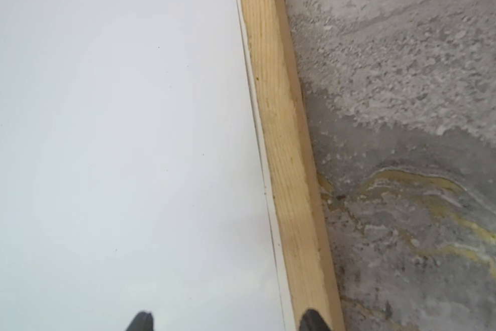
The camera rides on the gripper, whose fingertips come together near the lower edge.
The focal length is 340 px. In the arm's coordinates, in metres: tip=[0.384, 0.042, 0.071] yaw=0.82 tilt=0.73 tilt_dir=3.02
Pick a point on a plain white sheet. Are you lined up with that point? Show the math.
Plain white sheet: at (89, 211)
Where the gripper would land if lowered straight down: (280, 280)
Gap right in the picture: about -0.103 m
Gap up in the picture: about 0.023 m
Picture right, in the arm's axes = (cos(yaw), sin(yaw)) = (cos(0.82), sin(0.82)) = (0.682, 0.731)
Picture up, in the arm's axes = (-sin(yaw), cos(yaw)) = (-0.731, 0.682)
Move = gap right * picture right + gap up * picture up = -0.103 * (0.682, 0.731) + 0.023 * (-0.731, 0.682) = (-0.087, -0.060) m
Goal = tip + move = (0.384, 0.042) + (-0.087, -0.060) = (0.297, -0.018) m
Length of the move = sqrt((-0.087)^2 + (-0.060)^2) = 0.106 m
Lined up (within 0.02 m)? 0.106 >= 0.02, so no
